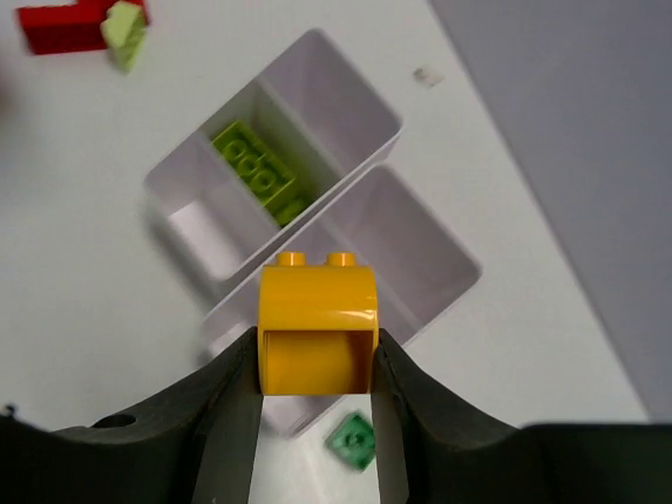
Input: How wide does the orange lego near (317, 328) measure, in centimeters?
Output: about 3.3 centimeters
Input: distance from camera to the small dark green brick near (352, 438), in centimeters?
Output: about 34.6 centimeters
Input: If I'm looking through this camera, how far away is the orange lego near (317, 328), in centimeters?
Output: about 12.4 centimeters
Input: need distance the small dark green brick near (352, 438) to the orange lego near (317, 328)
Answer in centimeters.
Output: about 24.5 centimeters
